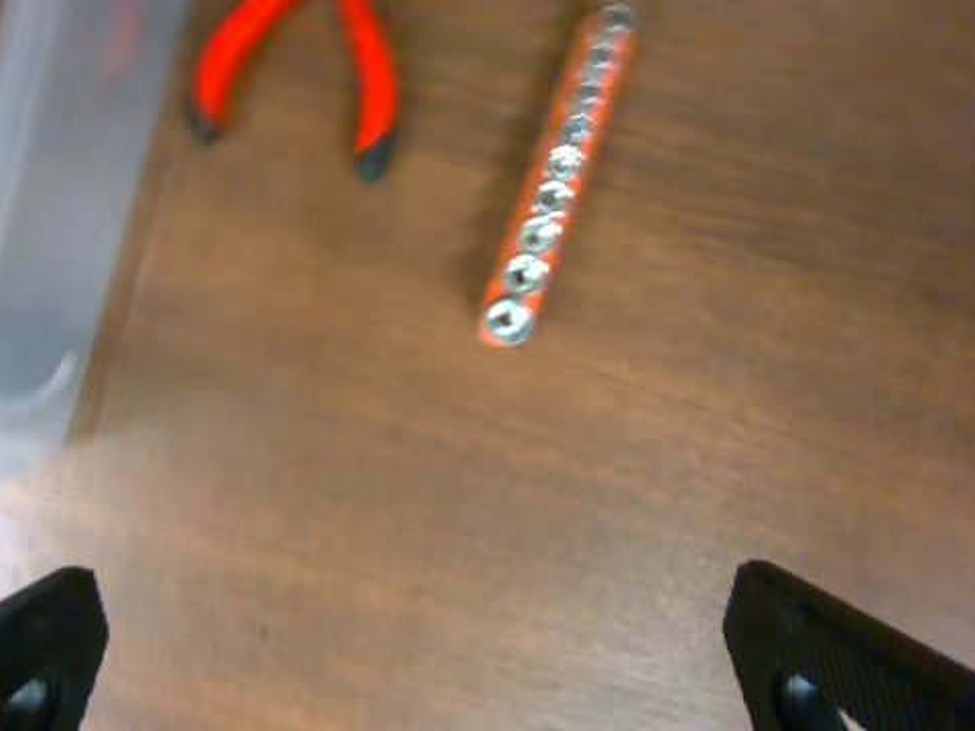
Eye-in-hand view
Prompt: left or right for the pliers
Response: Left.

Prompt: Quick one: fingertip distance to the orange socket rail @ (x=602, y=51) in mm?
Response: 206 millimetres.

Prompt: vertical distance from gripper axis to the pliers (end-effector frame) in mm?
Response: Up: 76 millimetres.

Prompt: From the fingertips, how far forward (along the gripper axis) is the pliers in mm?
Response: 181 millimetres.

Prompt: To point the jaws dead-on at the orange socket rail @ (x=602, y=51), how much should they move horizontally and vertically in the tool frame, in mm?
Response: Right: 63 millimetres; up: 71 millimetres.

